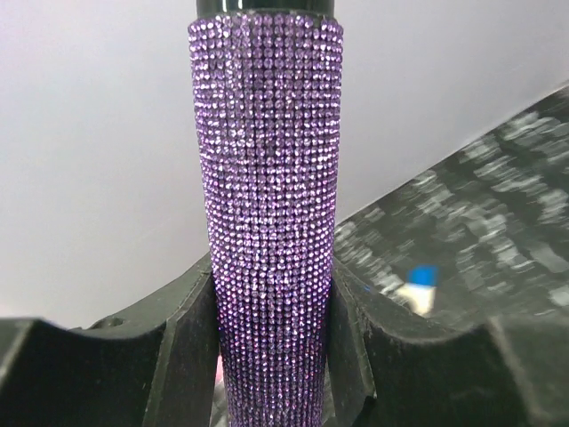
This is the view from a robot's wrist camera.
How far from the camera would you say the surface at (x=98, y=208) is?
54.7 cm
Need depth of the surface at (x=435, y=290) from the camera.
57.8 cm
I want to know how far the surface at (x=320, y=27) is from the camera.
8.3 cm
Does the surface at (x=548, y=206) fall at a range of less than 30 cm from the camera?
no
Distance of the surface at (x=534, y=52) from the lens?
66.8 cm
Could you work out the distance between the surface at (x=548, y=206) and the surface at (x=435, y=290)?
25.8 cm
